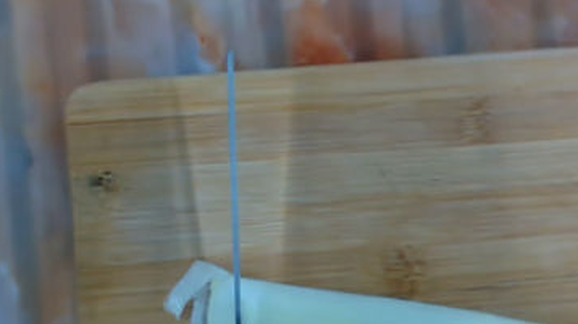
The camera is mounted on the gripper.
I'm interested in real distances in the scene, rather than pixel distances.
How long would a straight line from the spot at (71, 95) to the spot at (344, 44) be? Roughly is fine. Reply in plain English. Measured in 3D, the distance from the spot at (71, 95) to the spot at (344, 44) is 0.12 m.
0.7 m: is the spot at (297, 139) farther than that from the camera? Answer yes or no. no
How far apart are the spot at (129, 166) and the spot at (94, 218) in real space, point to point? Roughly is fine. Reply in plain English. Going straight from the spot at (129, 166) to the spot at (94, 218) covers 0.03 m.
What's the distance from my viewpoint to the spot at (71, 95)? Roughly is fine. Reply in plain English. The range from the camera to the spot at (71, 95) is 0.31 m.
